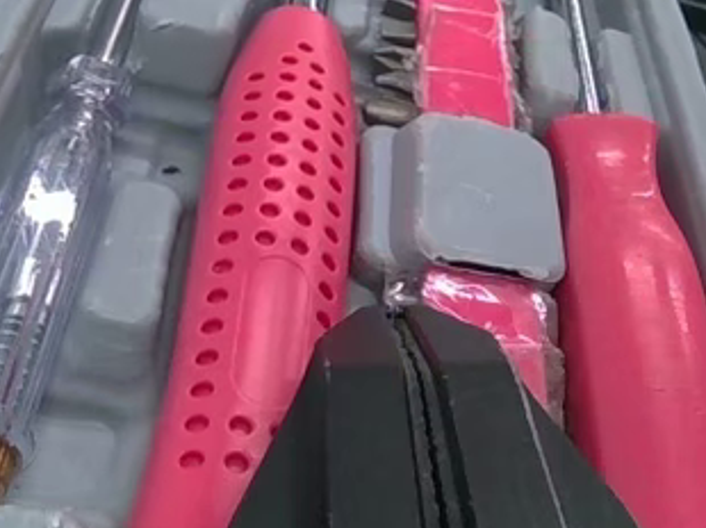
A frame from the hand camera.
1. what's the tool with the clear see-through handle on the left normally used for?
turning screws or testing for voltage
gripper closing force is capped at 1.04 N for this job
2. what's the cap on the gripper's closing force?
the closing force is capped at 1.04 N.
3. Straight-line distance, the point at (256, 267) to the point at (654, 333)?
Approx. 2.0 inches.
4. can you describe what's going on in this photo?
a dark gripper is pointed down at a grey molded tray holding hand tools. there are bright pink handles, one of them covered in small dimples, plus a clear see-through handle on the left. some metal bits sit near the top next to a pink piece with clear plastic around it.
